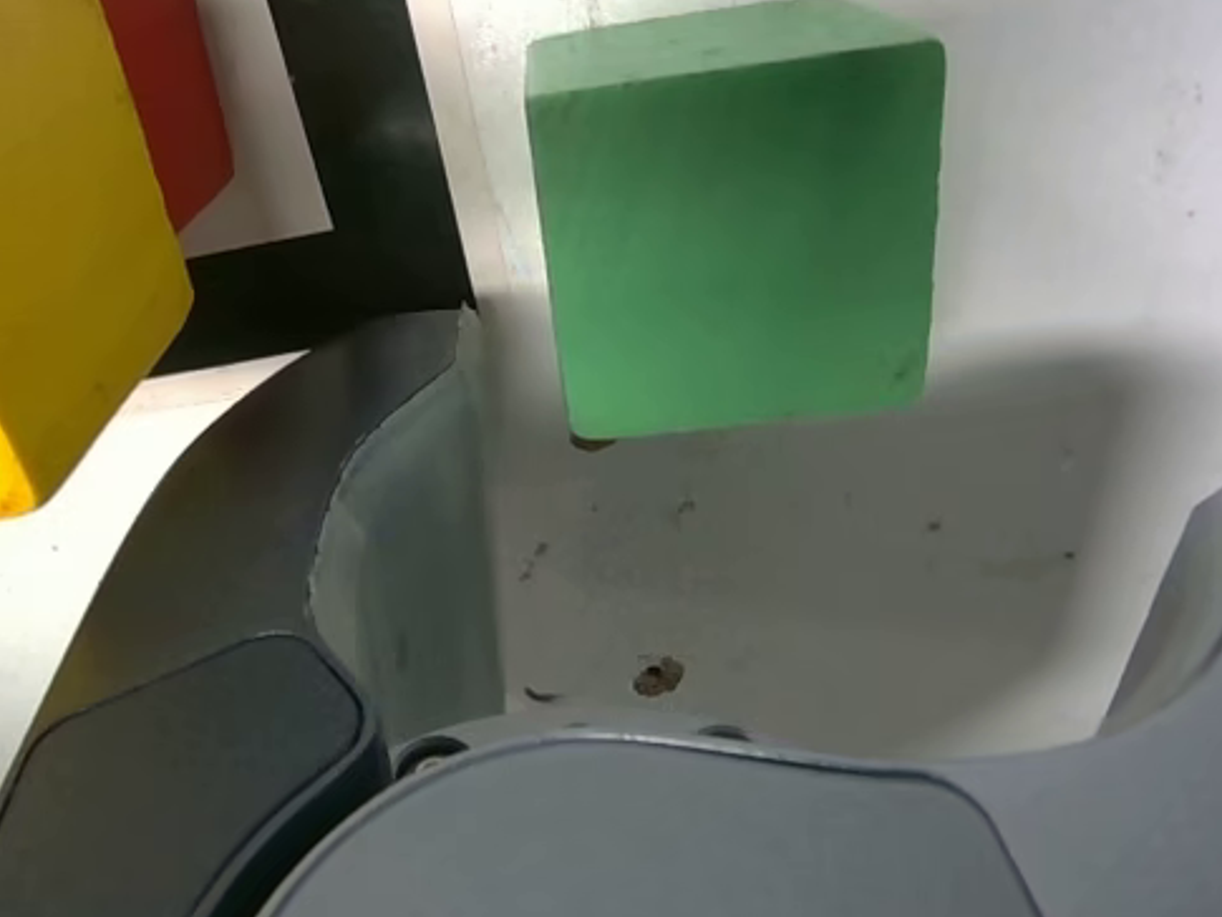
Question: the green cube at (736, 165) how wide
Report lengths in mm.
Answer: approximately 40 mm

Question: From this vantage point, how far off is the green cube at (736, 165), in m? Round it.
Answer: approximately 0.10 m

